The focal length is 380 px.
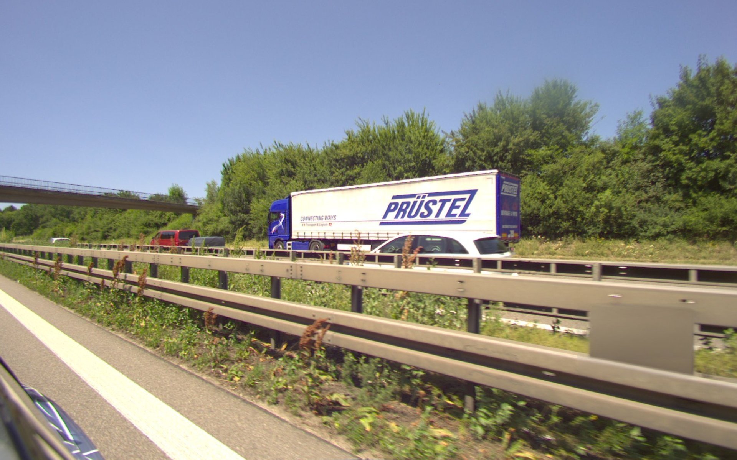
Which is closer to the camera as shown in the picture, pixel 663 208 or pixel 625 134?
pixel 663 208

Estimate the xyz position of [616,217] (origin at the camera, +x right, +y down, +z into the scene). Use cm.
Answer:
(1450, -63, 2190)

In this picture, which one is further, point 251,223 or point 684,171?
point 251,223

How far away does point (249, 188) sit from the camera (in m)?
52.3

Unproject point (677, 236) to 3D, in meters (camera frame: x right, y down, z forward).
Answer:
(16.75, 0.41, 20.37)

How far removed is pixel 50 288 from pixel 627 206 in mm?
26103

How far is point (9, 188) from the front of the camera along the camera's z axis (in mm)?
42486

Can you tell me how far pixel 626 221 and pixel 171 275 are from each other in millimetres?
23026

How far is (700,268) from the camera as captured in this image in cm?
374

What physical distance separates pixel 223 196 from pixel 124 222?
3731 centimetres

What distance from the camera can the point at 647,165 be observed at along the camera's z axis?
21.9 m

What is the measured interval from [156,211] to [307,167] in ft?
94.0

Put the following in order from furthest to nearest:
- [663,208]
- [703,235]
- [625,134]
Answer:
1. [625,134]
2. [663,208]
3. [703,235]

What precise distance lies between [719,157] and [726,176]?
4.92 ft

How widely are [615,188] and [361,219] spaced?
15.2 m

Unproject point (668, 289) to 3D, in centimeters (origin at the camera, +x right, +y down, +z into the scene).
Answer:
(167, 32, 210)

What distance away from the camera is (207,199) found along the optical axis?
2228 inches

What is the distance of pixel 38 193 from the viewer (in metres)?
44.7

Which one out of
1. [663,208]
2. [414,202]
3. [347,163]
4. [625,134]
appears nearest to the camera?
[414,202]

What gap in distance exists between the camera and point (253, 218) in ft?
147

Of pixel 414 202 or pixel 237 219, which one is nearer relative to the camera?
pixel 414 202

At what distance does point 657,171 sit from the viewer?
23.3 meters

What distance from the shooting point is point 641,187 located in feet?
73.2
